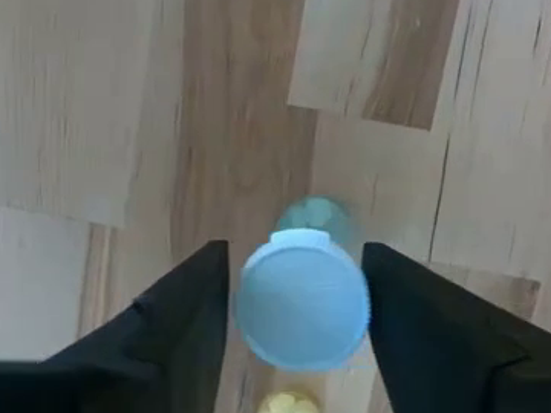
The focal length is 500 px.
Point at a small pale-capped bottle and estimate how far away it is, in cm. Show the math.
Pixel: (300, 302)
Edges: (303, 230), (303, 370)
Span in the image = 370 − 230 = 140 px
Real span ≈ 2.7 cm
Distance from the camera = focal length × real span / span in the image = 500 × 2.7 / 140 = 9.6 cm
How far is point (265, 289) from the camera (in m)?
0.093
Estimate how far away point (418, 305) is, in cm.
7.7
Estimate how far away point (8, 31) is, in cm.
16.2
